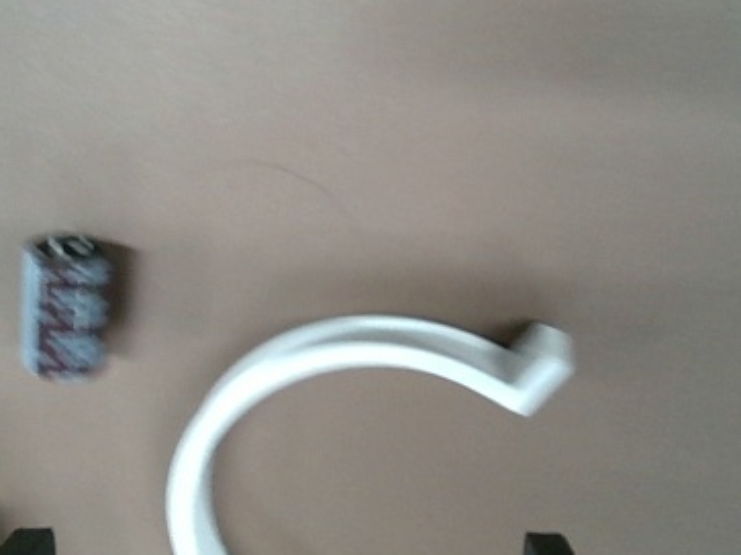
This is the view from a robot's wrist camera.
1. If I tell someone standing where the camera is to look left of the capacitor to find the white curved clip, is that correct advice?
No
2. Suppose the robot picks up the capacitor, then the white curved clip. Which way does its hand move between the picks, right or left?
Right
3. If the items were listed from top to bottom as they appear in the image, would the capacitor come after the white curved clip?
No
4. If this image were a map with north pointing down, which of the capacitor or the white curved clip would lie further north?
The white curved clip
